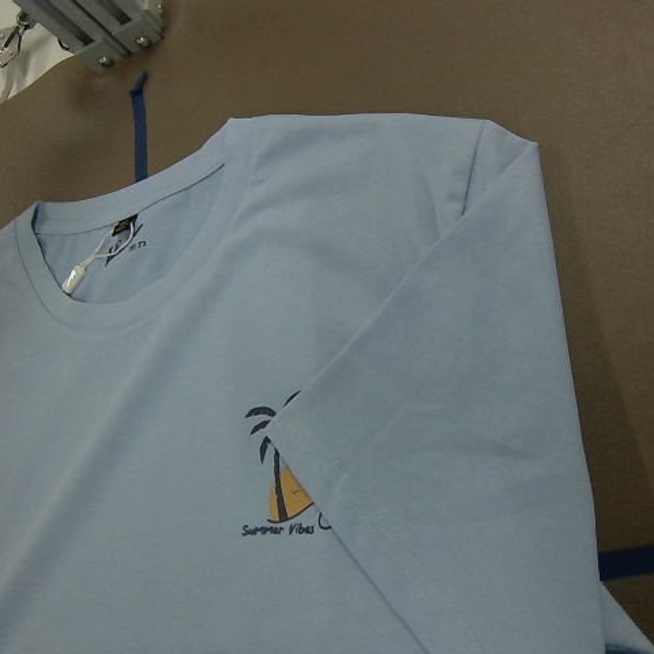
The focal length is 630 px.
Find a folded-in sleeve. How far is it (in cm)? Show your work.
Pixel: (432, 439)
Opposite edges: (269, 430), (571, 383)
Size in the image = √((571 - 269)² + (430 - 383)²) = 306 px
Actual size ≈ 14.7 cm
Depth = focal length · actual size / size in the image = 630 · 14.7 / 306 = 30.3 cm
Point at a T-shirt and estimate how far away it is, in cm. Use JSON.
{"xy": [288, 429], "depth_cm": 31.3}
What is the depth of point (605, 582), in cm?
24.6
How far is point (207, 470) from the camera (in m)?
0.33
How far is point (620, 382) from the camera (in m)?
0.26
